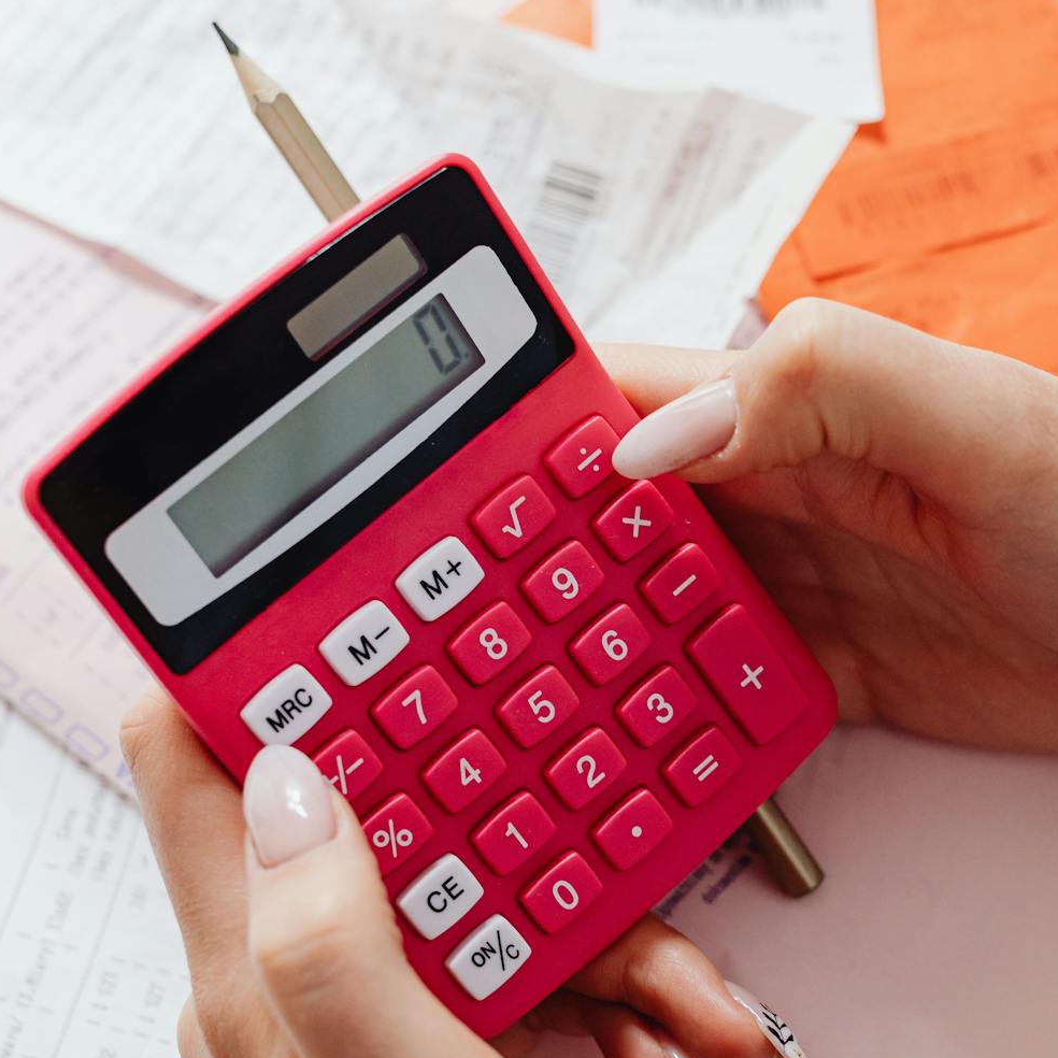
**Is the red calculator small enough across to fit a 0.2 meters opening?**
Yep

